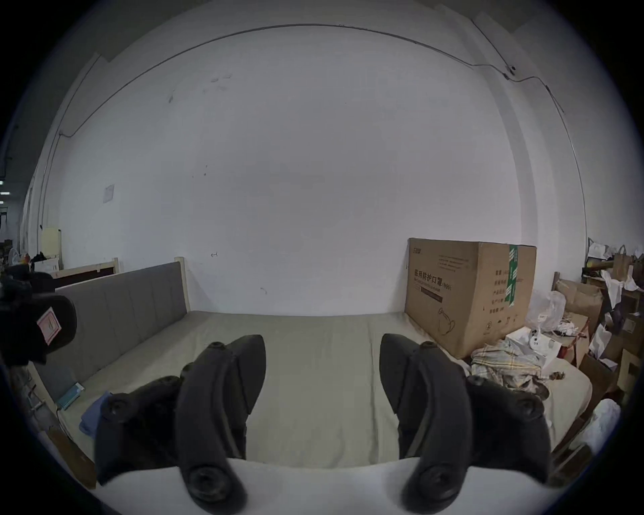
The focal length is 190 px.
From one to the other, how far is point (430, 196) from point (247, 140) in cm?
126.1

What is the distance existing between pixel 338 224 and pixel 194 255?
0.967 metres

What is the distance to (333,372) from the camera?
61.8 centimetres

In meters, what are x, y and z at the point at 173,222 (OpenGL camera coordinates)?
(-1.041, 0.252, -1.062)

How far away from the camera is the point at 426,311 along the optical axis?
0.910 meters

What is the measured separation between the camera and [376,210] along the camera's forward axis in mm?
1115

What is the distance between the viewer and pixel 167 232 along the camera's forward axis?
106.6 centimetres

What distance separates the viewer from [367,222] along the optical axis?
44.18 inches

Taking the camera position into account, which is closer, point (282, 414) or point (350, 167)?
point (282, 414)

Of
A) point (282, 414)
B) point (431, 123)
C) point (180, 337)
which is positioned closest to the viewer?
point (282, 414)

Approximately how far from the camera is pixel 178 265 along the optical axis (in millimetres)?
1021

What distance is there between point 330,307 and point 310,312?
13.2 centimetres

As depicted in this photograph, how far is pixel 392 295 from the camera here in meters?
1.179

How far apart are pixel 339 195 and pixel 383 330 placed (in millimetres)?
807

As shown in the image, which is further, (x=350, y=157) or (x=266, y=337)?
(x=350, y=157)

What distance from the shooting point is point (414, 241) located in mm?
1087

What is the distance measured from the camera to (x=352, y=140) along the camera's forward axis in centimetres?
105.7

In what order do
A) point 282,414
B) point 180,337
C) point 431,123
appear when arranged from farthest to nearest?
point 431,123 → point 180,337 → point 282,414

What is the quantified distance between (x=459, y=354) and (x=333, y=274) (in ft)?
2.653

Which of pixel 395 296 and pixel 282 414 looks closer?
pixel 282 414

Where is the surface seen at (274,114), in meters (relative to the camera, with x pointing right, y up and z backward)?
(-0.319, 0.959, -1.016)

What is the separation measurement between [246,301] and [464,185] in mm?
1730

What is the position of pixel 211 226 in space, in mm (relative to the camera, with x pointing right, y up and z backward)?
(-707, 202, -1083)
